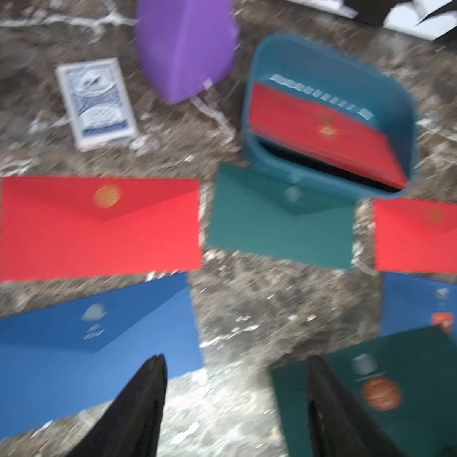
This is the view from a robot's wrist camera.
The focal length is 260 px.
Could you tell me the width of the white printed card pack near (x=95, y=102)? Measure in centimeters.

My estimate is 7.0 cm.

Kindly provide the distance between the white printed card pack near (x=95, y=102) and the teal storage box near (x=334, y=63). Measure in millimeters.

Somewhere around 307 mm.

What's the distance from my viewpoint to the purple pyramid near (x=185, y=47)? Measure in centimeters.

It's roughly 26.7 cm from the lens.

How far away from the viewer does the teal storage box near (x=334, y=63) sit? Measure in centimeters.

I'd estimate 34.2 cm.

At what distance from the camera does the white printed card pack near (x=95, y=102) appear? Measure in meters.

The camera is 0.301 m from the white printed card pack near (x=95, y=102).

